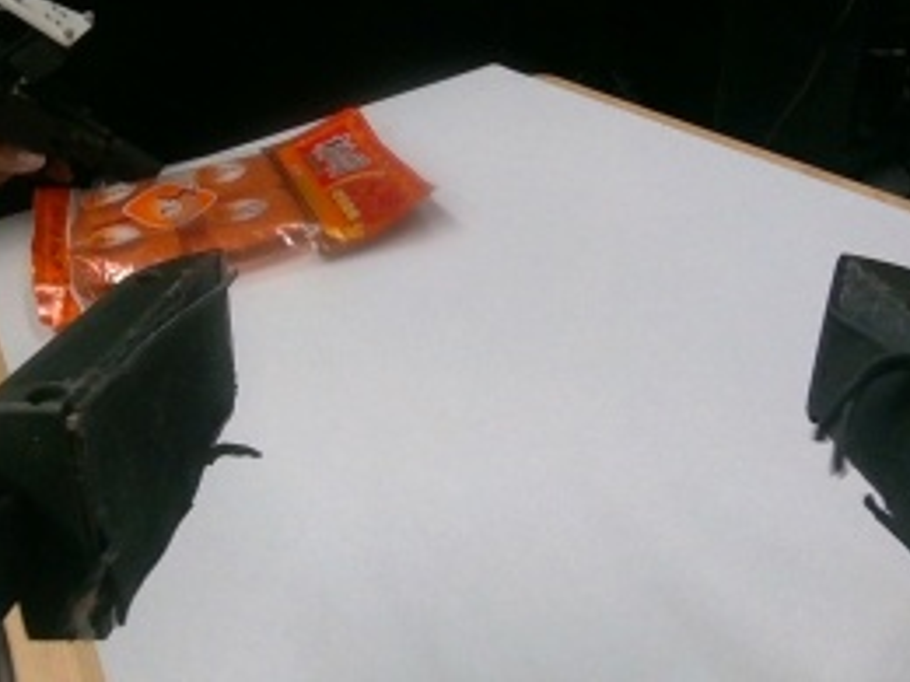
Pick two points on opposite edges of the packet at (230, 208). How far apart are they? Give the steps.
Real span ≈ 25.5 cm
Endpoints: (34, 262), (402, 162)
Span in the image = √((402 - 34)² + (262 - 162)²) = 381 px
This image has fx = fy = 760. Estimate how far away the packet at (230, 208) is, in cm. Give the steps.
Distance = focal length · real span / span in the image = 760 · 25.5 / 381 = 50.9 cm
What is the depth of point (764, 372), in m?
0.37
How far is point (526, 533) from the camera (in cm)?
30.2
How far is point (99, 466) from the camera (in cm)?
6.9
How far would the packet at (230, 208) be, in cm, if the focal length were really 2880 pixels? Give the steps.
Distance = focal length · real span / span in the image = 2880 · 25.5 / 381 = 192.8 cm
